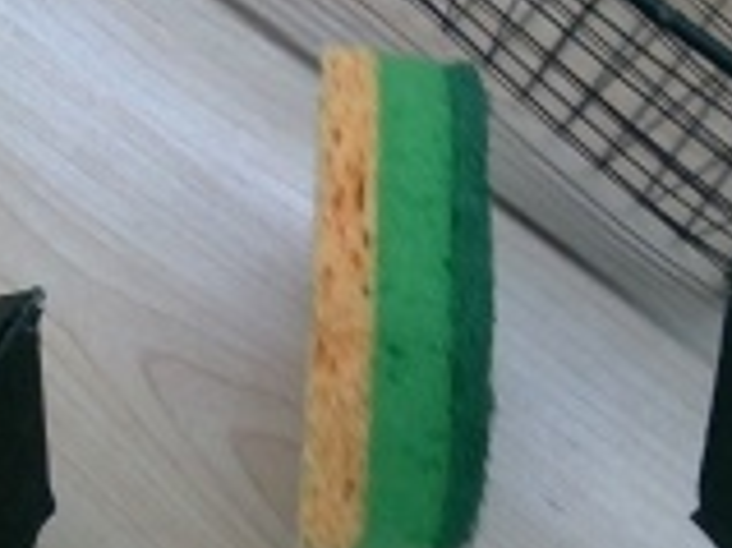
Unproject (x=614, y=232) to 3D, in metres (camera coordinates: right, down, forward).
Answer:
(0.060, -0.010, 0.249)

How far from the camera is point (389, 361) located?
13.7 centimetres

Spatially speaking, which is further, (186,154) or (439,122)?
(186,154)

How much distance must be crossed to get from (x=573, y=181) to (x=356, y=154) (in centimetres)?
11.7

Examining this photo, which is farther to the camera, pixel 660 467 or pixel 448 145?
pixel 660 467

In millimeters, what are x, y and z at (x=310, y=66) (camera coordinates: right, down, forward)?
(-14, -52, 252)

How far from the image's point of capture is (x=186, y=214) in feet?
0.794

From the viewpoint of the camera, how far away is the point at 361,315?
137 mm

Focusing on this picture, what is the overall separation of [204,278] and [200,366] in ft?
0.069

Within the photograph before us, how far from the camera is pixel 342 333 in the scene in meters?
0.137

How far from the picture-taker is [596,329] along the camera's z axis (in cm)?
24.4

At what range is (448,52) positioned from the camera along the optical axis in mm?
255

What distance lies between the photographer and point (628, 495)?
23.7cm

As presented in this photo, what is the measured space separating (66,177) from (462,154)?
0.417 feet

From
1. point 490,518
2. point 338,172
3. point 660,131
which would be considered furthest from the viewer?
point 660,131

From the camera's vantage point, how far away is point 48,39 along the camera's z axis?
0.813 feet

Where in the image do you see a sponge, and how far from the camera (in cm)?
[402,310], 13.8 cm

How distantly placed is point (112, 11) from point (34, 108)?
0.104ft
